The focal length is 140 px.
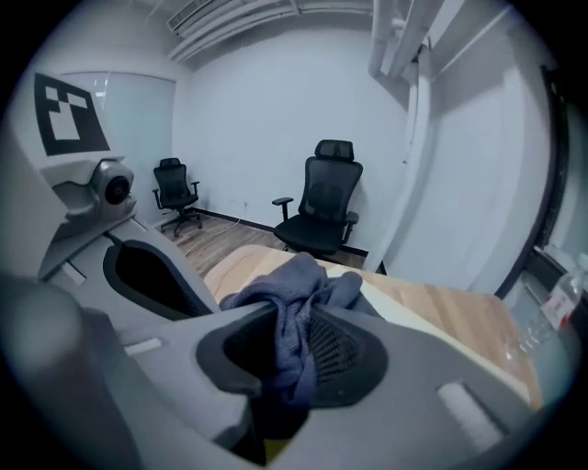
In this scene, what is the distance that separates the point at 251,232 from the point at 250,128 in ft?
4.37

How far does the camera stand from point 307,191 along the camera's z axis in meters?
1.28

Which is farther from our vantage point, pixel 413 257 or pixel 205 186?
pixel 205 186

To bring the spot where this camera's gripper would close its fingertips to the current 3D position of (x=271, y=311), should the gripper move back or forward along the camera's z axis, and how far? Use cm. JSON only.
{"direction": "back", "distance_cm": 1.9}

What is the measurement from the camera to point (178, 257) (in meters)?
0.09

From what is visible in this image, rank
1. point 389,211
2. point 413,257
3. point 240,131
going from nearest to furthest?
point 413,257 → point 389,211 → point 240,131

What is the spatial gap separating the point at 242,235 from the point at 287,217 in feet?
2.79

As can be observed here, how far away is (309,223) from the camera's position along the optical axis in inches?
47.49

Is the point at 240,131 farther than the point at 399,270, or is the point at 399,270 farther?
the point at 240,131

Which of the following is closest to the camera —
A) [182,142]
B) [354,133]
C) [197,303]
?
[197,303]

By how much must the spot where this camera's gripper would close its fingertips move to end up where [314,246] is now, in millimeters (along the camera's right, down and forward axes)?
(137, 24, 805)

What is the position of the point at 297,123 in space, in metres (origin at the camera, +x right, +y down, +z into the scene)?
(0.023, -1.175, 1.236)

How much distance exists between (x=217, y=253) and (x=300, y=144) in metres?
1.50

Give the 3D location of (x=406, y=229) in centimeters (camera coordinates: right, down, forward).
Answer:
(97.4, -5.1, 102.6)

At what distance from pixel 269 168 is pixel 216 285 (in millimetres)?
1600

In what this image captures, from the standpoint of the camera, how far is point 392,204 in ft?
3.11

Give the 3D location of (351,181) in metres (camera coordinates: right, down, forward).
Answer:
(0.478, -0.455, 1.090)

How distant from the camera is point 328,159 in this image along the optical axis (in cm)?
114.5

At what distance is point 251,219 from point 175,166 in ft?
4.98

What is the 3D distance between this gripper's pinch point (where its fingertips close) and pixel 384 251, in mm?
1182

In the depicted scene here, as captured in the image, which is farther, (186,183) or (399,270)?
(186,183)

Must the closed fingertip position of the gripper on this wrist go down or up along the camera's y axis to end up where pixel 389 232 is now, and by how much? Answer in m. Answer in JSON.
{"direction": "up", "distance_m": 0.070}

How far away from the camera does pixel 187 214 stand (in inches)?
78.86

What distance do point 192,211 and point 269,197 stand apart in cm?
168.0

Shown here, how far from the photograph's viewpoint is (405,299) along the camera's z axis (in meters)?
0.20

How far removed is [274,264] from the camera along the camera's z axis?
26.0cm

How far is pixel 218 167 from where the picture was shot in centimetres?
172.9
